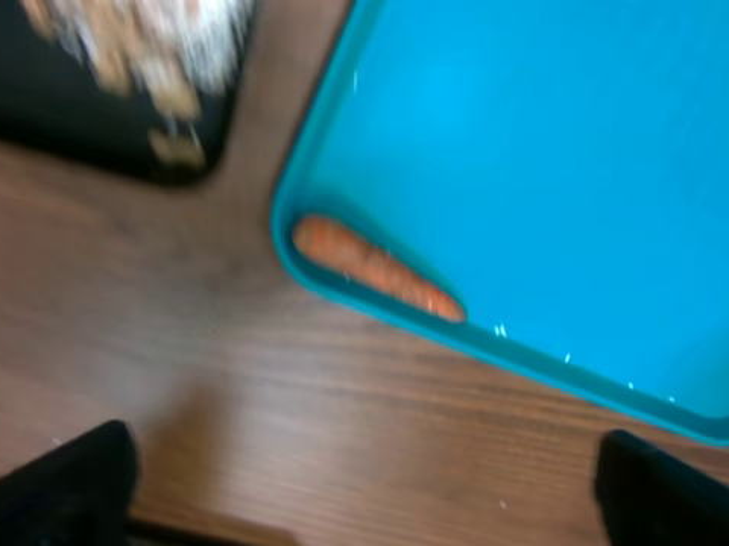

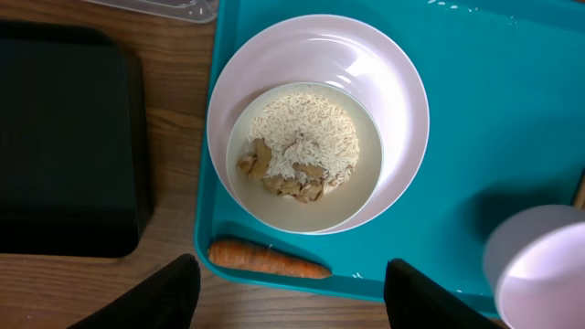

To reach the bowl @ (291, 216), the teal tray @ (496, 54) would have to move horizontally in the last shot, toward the left.
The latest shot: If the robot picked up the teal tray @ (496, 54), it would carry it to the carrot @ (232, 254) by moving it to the left in the frame.
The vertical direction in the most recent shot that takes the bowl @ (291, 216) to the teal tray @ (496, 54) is up.
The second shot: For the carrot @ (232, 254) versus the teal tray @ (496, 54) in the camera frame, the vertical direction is down.
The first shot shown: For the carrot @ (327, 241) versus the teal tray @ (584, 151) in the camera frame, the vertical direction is down.
